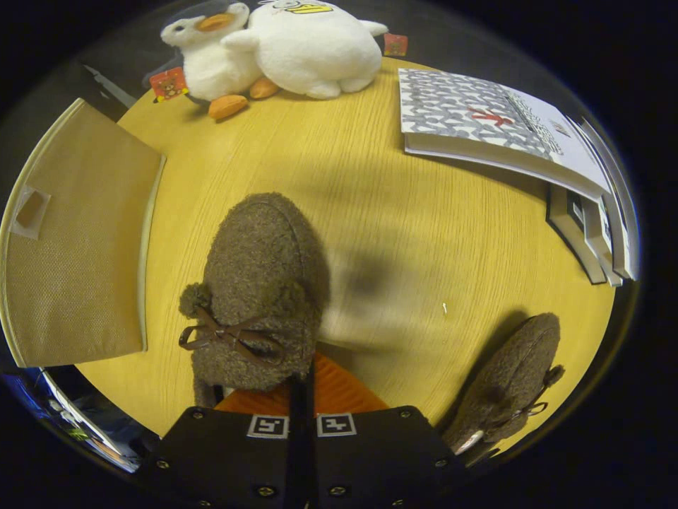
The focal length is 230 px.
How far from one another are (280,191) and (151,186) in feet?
0.50

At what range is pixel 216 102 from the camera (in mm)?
179

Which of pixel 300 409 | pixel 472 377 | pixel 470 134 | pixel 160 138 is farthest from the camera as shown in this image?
pixel 160 138

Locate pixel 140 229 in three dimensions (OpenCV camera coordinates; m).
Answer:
(-0.199, -0.033, 0.170)

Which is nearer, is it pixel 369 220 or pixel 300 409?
pixel 300 409

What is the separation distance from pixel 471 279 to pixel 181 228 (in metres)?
0.28

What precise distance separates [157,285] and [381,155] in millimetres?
264

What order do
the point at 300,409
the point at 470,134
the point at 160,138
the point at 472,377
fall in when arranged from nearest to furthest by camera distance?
the point at 300,409
the point at 470,134
the point at 472,377
the point at 160,138

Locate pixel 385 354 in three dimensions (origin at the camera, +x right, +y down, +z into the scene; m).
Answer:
(0.042, 0.093, 0.173)

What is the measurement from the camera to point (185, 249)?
0.604 feet

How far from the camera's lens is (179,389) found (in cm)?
16.1

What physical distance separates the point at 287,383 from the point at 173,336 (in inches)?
6.18

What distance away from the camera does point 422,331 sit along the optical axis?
0.579ft

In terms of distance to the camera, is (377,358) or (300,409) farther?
(377,358)

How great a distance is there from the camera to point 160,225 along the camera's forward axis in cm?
18.8

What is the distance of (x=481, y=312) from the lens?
17.8 cm

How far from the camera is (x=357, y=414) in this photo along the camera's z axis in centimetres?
6.6

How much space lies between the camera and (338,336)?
0.574 feet

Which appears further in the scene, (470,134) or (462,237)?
(462,237)

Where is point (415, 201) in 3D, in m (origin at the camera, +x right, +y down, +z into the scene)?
(0.068, -0.053, 0.192)

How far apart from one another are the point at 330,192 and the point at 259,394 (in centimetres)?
17.5

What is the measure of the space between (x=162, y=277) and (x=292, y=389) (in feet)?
0.60

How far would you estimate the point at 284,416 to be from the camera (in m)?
0.07
